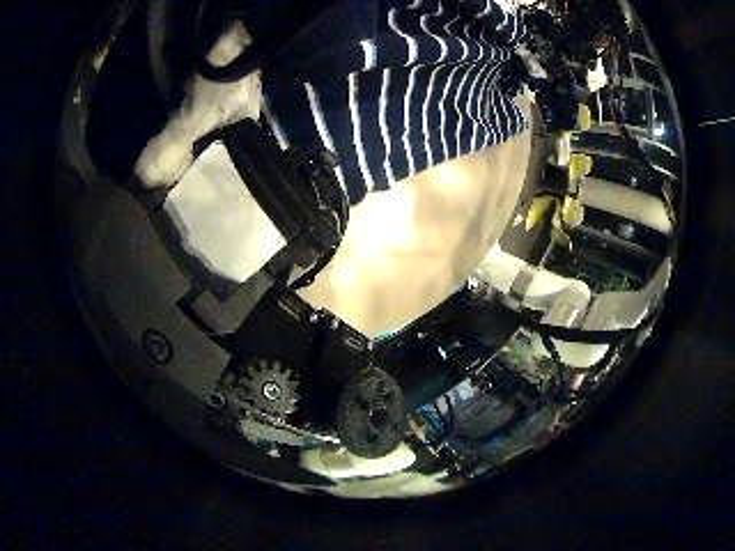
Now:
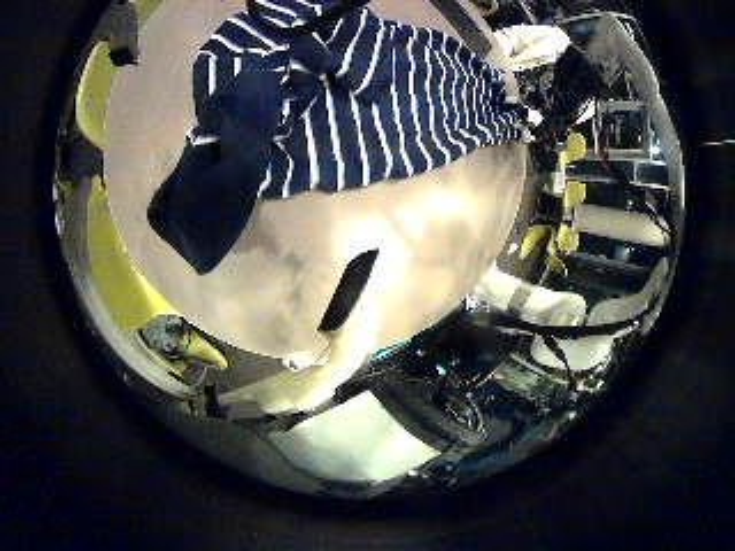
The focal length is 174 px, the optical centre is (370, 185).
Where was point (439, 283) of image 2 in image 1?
[441, 267]
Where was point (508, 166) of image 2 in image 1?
[511, 143]
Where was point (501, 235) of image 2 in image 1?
[504, 213]
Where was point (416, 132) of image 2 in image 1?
moved
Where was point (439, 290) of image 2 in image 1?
[441, 274]
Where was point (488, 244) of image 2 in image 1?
[490, 226]
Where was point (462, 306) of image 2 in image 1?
[464, 286]
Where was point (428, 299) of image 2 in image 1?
[426, 286]
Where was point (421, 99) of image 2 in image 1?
moved
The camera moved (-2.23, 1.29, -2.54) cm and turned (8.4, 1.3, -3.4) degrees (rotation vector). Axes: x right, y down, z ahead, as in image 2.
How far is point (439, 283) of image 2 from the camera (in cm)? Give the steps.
Same point in image 1: (441, 267)
Lens distortion: too large to triangulate
Depth by eye ≈ 26.1 cm
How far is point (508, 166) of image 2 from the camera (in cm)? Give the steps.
Same point in image 1: (511, 143)
Lens distortion: too large to triangulate
Depth by eye ≈ 32.8 cm
